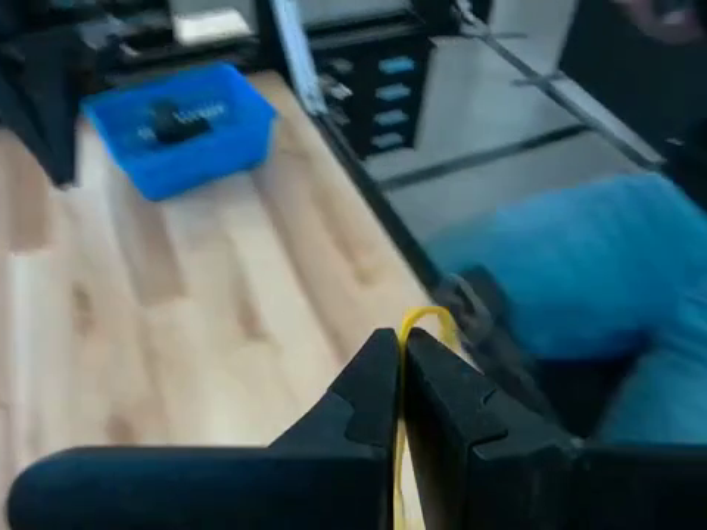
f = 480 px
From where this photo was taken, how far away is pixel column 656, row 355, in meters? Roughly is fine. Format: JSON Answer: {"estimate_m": 0.54}
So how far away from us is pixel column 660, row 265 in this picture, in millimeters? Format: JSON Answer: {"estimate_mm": 540}
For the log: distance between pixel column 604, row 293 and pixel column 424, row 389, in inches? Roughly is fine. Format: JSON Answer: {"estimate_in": 22}
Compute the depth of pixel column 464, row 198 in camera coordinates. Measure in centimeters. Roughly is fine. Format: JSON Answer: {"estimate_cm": 166}
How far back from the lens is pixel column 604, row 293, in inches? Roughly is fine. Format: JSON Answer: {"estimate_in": 22}
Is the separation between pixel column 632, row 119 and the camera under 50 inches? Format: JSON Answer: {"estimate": false}
